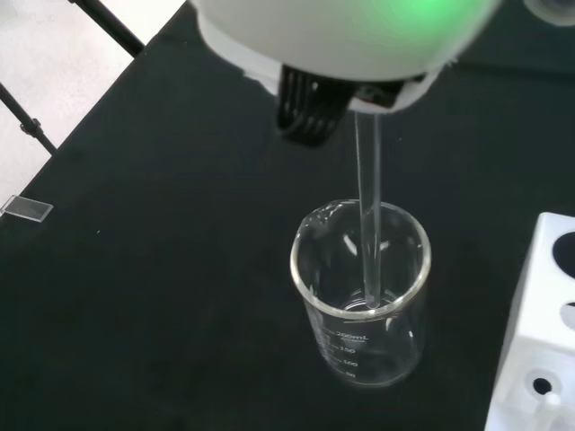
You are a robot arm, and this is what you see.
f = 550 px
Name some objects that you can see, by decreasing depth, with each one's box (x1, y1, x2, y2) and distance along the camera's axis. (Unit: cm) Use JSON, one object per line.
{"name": "black tripod", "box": [0, 0, 144, 155], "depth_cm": 107.0}
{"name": "white test tube rack", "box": [485, 213, 575, 431], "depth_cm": 30.9}
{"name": "clear glass beaker", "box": [290, 200, 431, 387], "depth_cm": 27.7}

